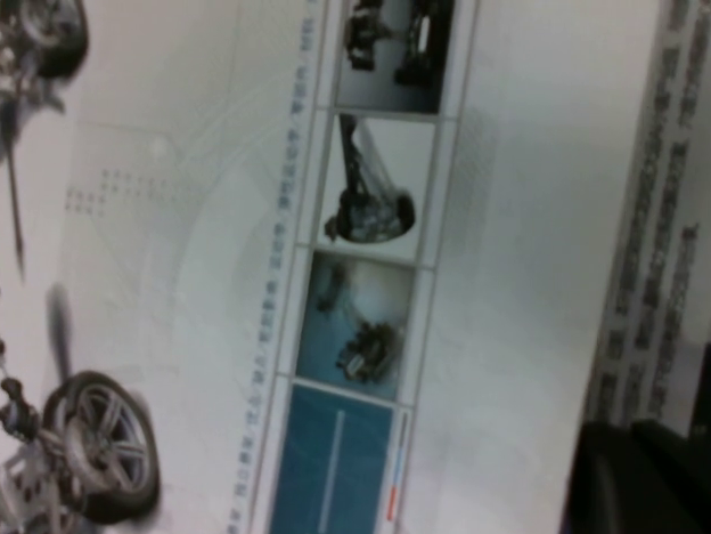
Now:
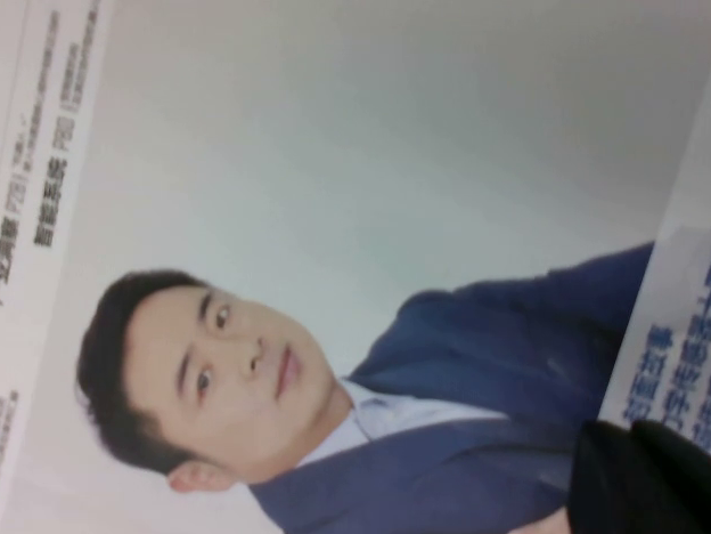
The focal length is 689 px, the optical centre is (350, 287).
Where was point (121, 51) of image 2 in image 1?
out of view
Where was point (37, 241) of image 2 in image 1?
out of view
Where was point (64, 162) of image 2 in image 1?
out of view
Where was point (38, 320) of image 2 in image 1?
out of view
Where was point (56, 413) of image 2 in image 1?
out of view
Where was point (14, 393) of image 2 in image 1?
out of view
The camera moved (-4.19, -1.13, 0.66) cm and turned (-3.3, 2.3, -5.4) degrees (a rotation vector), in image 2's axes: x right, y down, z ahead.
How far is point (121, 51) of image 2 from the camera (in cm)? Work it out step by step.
Same point in image 1: out of view, so can't triangulate
Depth by eye ≈ 16.2 cm
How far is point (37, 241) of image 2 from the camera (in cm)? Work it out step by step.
Same point in image 1: out of view, so can't triangulate
Depth by eye ≈ 17.2 cm
